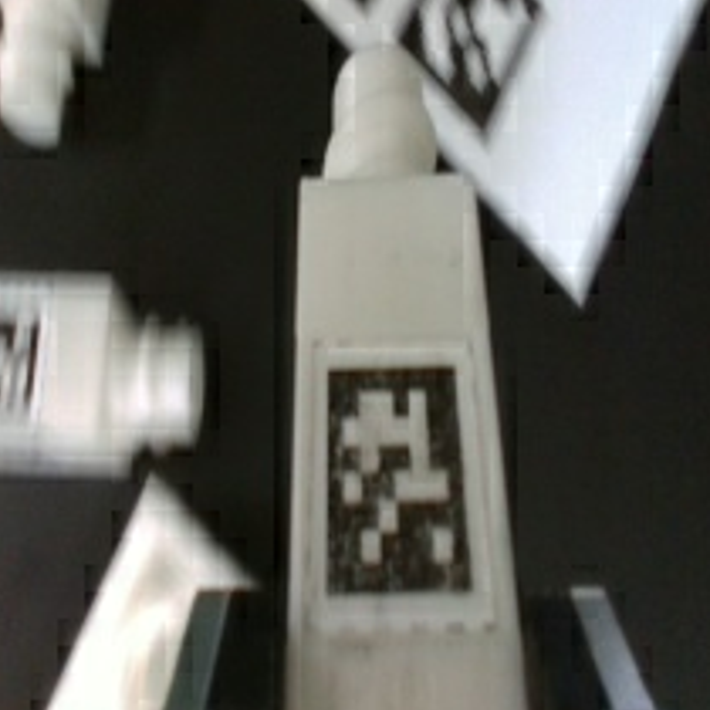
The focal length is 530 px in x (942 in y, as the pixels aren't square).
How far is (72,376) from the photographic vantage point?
6.69 inches

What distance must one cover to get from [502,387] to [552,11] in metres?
0.10

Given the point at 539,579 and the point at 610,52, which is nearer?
the point at 539,579

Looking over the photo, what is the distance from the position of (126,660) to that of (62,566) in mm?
50

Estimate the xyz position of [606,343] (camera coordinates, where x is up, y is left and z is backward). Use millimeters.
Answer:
(3, -97, -206)

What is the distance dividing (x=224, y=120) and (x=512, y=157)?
0.12 meters

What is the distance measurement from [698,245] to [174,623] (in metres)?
0.21

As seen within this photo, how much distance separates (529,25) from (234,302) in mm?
140

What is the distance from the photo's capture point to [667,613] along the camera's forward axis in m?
0.19

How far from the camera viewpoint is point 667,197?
0.711ft

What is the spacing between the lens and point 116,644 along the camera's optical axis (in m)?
0.16

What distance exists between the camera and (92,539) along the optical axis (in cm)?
19.1

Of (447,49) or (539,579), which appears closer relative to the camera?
(539,579)

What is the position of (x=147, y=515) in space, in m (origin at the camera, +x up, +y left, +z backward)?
(-0.027, 0.063, -0.164)

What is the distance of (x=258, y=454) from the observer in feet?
0.64

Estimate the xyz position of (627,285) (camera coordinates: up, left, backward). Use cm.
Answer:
(1.5, -10.7, -21.0)

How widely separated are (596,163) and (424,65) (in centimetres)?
7.4

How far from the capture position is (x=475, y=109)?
0.721ft

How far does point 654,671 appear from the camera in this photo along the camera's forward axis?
0.19m

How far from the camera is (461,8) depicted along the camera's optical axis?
22.7 cm
